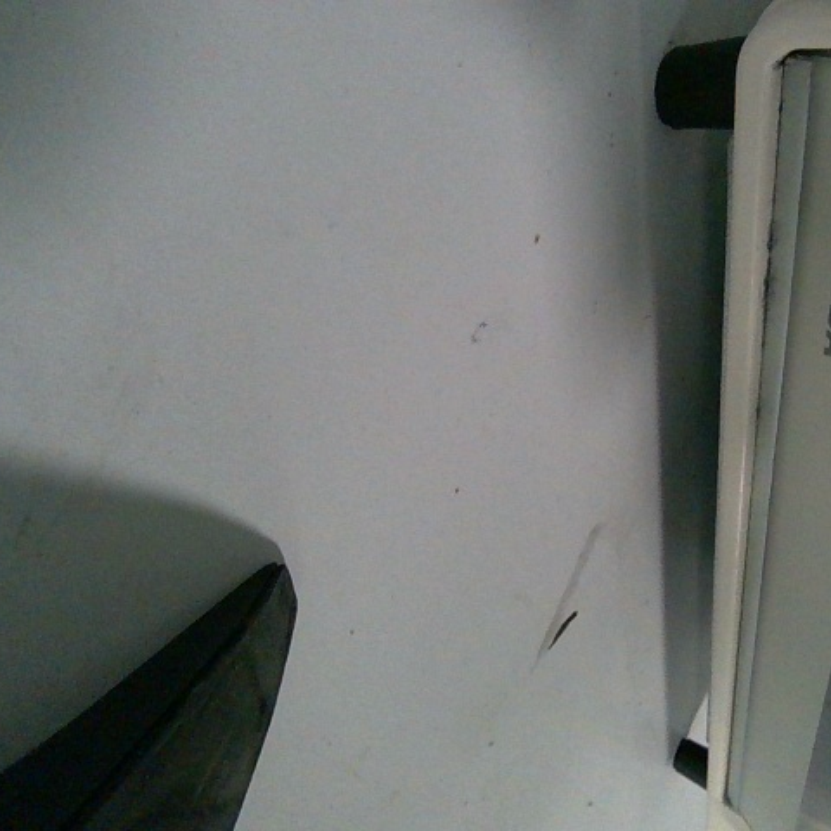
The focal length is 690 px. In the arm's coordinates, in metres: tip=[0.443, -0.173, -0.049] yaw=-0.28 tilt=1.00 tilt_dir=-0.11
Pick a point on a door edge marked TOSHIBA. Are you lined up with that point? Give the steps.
Door edge marked TOSHIBA: pixel (759, 435)
Where the gripper would land if lowered vertically: (393, 509)
Error right in the picture ≈ 0.088 m
Error up in the picture ≈ -0.006 m, ignoring height (the point only appears above the landing spot because of the viewpoint)
Picture right, in the arm's axes = (cos(yaw), sin(yaw)) = (cos(-0.28), sin(-0.28)) = (0.961, -0.276)
Picture up, in the arm's axes = (-sin(yaw), cos(yaw)) = (0.276, 0.961)
Move = error right * picture right + error up * picture up = 0.088 * (0.961, -0.276) + (-0.006) * (0.276, 0.961) = (0.083, -0.030) m
Goal = tip + move = (0.443, -0.173) + (0.083, -0.030) = (0.526, -0.203) m
Distance to move = sqrt(0.083^2 + (-0.030)^2) = 0.088 m
Lined up (within 0.02 m)? 0.088 >= 0.02, so no
